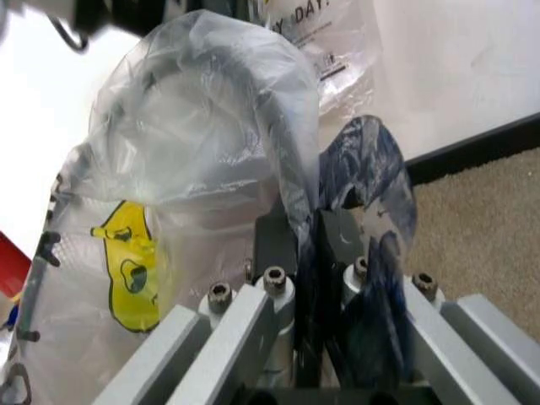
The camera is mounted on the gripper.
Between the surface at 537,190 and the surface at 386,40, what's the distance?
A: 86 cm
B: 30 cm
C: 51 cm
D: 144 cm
B
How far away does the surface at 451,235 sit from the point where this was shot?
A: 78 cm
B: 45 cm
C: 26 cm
B
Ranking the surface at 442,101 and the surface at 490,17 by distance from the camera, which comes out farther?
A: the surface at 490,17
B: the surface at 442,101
B
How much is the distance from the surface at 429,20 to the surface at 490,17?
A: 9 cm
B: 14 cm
A
